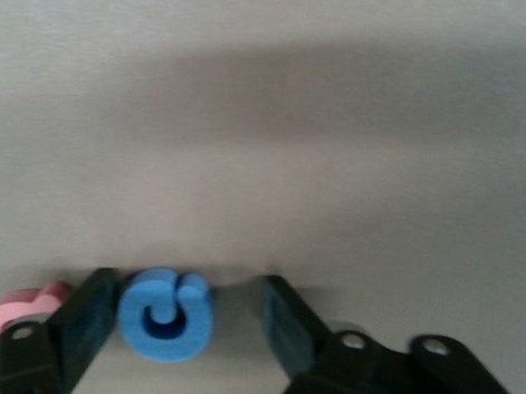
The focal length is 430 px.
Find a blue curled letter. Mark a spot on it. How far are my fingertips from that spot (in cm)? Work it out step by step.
Where the fingertips would meet: at (190, 301), depth ≈ 16.4 cm
Blue curled letter: at (164, 313), depth ≈ 14.0 cm
Ahead = object depth − fingertip depth = 14.0 − 16.4 = -2.4 cm
Right of the fingertips ≈ -0.7 cm
Down from the fingertips ≈ -0.5 cm
Straight-line distance = √(ahead² + right² + down²) = √((-2.4)² + (-0.7)² + (-0.5)²) = 2.5 cm
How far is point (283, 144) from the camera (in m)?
0.13
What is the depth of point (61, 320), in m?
0.12
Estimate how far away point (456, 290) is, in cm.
14.1
